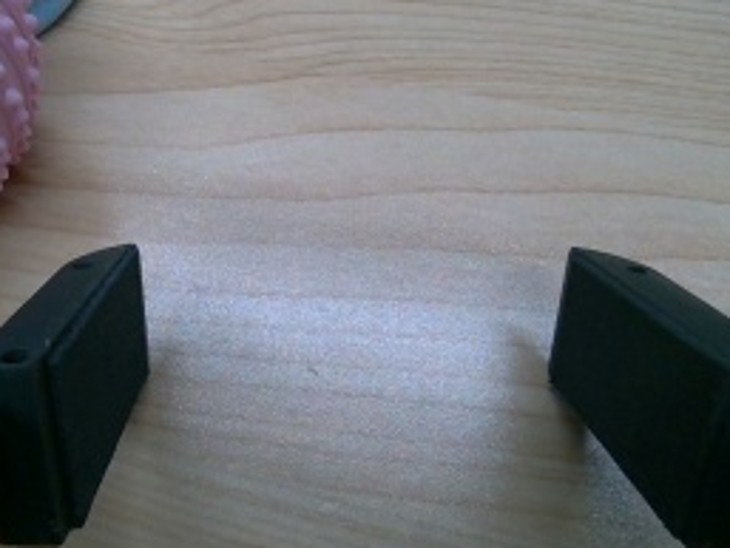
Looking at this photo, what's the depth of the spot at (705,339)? ~0.070 metres.
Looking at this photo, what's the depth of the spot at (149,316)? ~0.104 metres.
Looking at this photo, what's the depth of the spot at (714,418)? ~0.067 metres.
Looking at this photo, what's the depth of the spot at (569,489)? ~0.097 metres.
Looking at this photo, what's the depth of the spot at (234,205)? ~0.116 metres.
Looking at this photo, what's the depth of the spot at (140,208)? ~0.114 metres.
